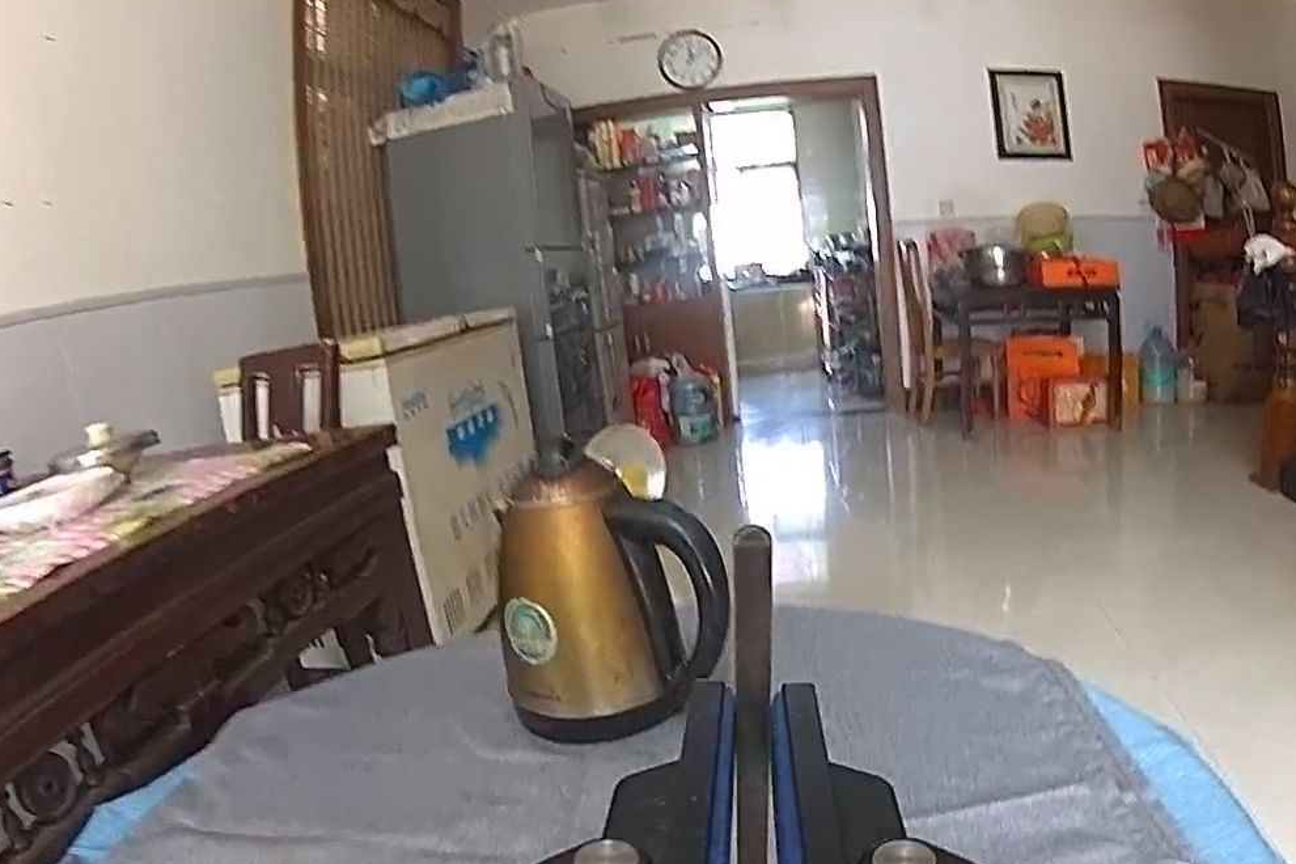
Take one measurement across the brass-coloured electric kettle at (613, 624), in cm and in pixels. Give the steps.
Physical size ≈ 21.2 cm
Opposite edges: (613, 473), (613, 737)
Apparent size = 737 - 473 = 264 px
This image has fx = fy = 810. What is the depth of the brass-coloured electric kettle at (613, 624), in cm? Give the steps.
Distance from the camera = focal length · physical size / apparent size = 810 · 21.2 / 264 = 65.0 cm
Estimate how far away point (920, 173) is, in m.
4.443
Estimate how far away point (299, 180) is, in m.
2.318
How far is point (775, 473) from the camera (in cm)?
370.0
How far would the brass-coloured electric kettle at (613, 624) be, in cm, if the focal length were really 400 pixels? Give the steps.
Distance from the camera = focal length · physical size / apparent size = 400 · 21.2 / 264 = 32.1 cm
